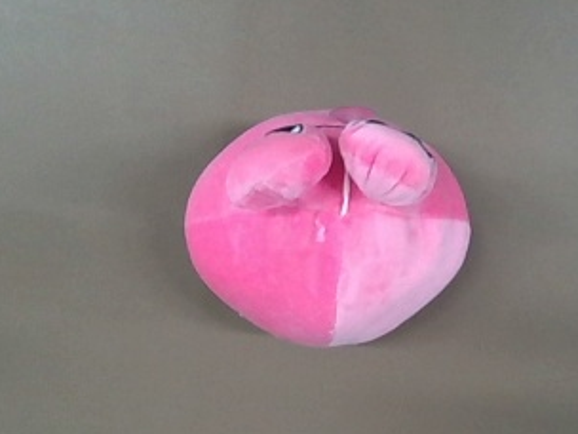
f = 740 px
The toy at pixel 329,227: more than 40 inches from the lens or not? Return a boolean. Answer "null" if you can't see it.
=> false
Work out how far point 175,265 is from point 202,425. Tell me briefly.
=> I get 5.2 inches.
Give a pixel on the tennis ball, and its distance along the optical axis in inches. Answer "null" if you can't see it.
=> null
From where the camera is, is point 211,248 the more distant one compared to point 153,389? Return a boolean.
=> false
